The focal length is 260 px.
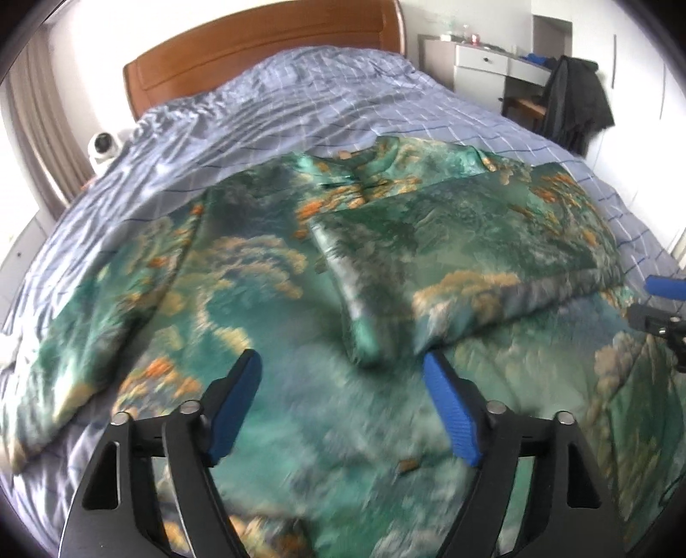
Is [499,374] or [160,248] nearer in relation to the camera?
[499,374]

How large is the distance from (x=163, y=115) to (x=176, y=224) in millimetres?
1267

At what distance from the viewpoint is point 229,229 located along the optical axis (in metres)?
0.261

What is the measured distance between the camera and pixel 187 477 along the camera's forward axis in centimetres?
4.3

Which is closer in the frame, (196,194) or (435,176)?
(435,176)

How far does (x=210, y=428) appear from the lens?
2.48 inches

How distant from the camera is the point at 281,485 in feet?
0.371

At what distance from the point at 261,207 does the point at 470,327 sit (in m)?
0.244

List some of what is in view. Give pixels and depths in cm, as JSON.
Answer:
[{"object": "green printed garment", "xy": [240, 292], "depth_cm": 20.6}, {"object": "collar", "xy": [369, 171], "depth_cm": 31.4}, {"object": "blue checked bedspread", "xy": [326, 98], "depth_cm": 73.1}]

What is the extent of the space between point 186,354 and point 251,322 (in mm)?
59

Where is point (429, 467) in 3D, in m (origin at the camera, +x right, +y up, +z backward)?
(0.046, -0.095, -0.110)

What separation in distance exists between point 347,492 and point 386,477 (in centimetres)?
2.2

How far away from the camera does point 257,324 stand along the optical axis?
18.3 centimetres

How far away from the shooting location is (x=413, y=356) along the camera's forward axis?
15.6 cm

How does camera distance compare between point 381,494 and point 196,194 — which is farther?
point 196,194

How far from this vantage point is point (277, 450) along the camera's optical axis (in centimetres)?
12.7

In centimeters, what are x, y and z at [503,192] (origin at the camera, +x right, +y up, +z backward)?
(17.3, 9.8, -23.1)

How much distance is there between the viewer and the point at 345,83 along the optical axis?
0.909 metres
